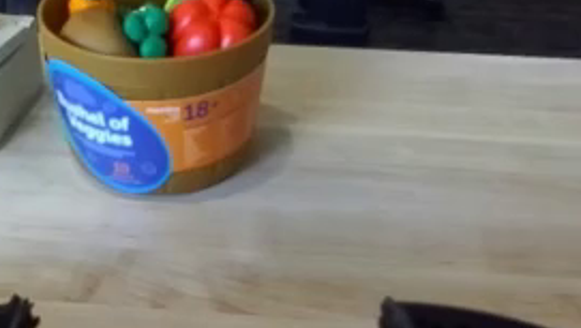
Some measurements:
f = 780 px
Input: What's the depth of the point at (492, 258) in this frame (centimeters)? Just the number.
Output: 45.2
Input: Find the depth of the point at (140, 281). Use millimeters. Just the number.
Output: 409
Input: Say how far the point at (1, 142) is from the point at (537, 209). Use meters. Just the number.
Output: 0.343
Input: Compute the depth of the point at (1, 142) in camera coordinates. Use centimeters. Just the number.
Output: 50.9
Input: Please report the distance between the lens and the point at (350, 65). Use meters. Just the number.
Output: 0.637
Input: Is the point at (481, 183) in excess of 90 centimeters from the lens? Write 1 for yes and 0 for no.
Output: 0
